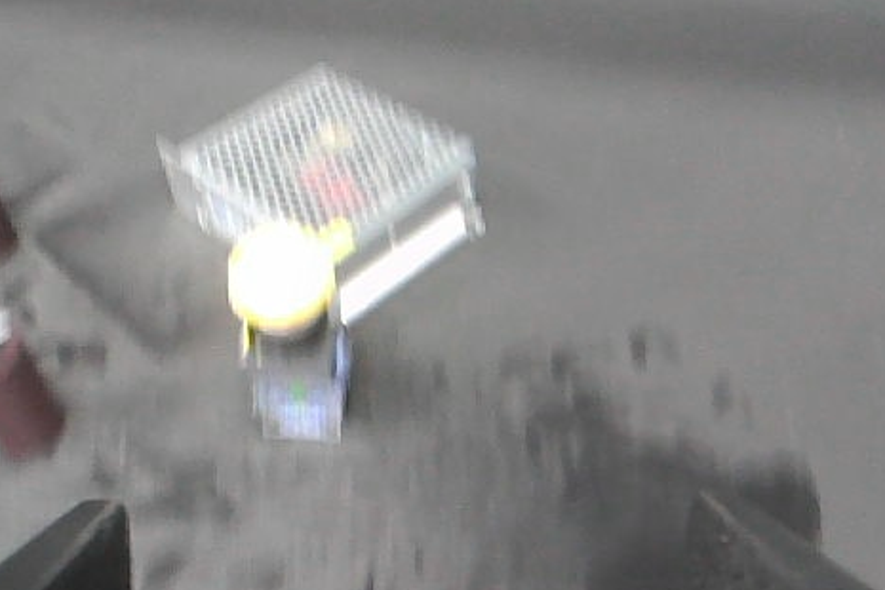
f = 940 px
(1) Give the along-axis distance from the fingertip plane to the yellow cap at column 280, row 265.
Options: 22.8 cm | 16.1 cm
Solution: 22.8 cm
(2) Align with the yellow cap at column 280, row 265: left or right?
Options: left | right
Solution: left
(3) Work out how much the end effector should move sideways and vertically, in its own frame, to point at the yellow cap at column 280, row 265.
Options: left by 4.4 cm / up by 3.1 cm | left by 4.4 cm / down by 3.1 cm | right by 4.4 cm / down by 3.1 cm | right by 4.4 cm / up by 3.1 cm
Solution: left by 4.4 cm / down by 3.1 cm
